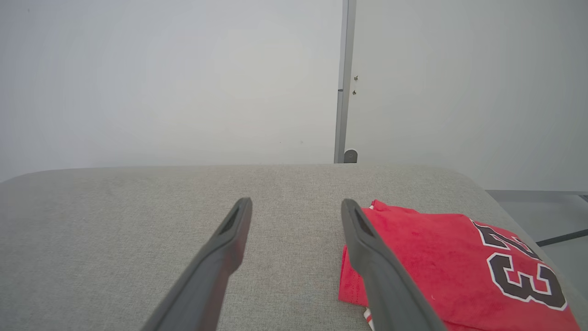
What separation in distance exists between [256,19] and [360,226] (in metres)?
0.590

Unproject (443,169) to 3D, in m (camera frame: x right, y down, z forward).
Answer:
(0.302, 0.010, 0.454)

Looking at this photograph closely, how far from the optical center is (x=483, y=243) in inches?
9.31

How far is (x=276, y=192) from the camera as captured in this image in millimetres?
381

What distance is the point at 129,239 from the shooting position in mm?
305

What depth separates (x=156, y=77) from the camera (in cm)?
61.6

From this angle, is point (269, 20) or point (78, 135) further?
point (78, 135)

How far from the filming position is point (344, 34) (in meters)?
0.550

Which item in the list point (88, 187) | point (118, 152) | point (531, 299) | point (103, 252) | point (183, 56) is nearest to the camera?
point (531, 299)

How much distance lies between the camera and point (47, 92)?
64.7cm

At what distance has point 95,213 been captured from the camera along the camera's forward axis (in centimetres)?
35.5

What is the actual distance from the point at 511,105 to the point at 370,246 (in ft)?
2.855

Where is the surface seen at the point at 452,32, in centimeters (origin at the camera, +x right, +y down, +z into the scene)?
(41.2, -34.2, 57.0)

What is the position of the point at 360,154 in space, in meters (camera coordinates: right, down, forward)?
(0.229, -0.033, 0.774)

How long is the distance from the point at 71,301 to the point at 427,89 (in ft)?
2.767

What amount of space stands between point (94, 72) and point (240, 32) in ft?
1.448

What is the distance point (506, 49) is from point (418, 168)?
46.7cm

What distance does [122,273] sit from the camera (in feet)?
0.865

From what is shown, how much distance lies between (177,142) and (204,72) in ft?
0.813

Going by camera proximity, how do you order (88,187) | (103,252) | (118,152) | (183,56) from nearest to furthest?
(103,252) → (88,187) → (183,56) → (118,152)

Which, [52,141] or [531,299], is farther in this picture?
[52,141]

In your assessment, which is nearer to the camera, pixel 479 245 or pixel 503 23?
pixel 479 245

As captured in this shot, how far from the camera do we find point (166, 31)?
0.555m
